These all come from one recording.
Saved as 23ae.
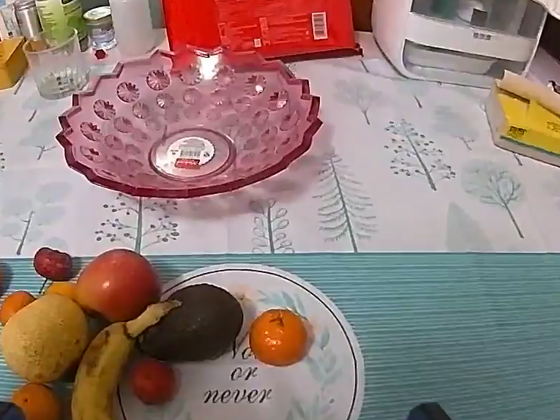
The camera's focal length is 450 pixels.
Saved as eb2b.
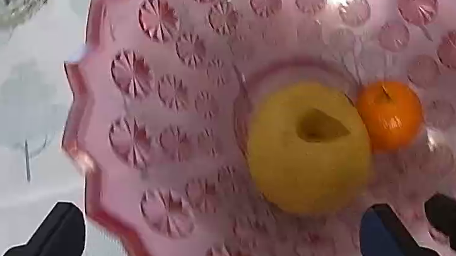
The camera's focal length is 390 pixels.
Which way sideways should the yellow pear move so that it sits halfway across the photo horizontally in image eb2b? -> Left.
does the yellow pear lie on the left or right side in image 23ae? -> Left.
